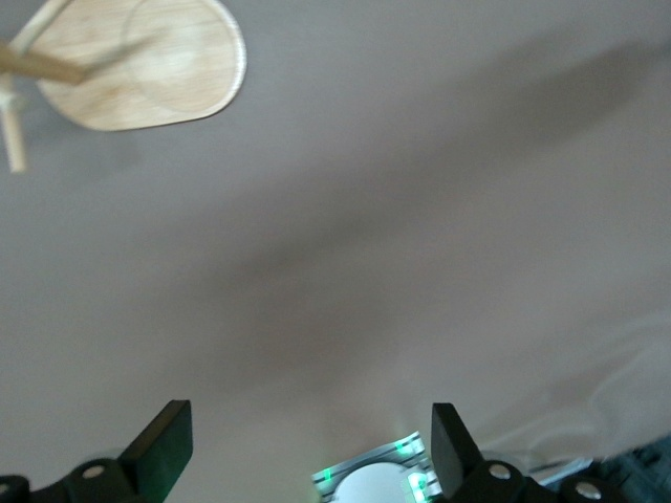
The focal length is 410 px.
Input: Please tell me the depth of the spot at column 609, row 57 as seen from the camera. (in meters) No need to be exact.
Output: The camera is 0.53 meters from the spot at column 609, row 57.
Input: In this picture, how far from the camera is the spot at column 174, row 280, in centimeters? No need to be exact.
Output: Its depth is about 53 centimeters.
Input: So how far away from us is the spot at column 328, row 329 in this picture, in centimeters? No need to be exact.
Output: I'd estimate 60 centimeters.
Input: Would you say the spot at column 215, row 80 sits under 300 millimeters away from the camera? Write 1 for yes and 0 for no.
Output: 0
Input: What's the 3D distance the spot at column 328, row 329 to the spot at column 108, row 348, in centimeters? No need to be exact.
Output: Straight line: 30 centimeters.
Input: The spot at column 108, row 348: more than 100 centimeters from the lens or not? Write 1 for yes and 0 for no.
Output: 0
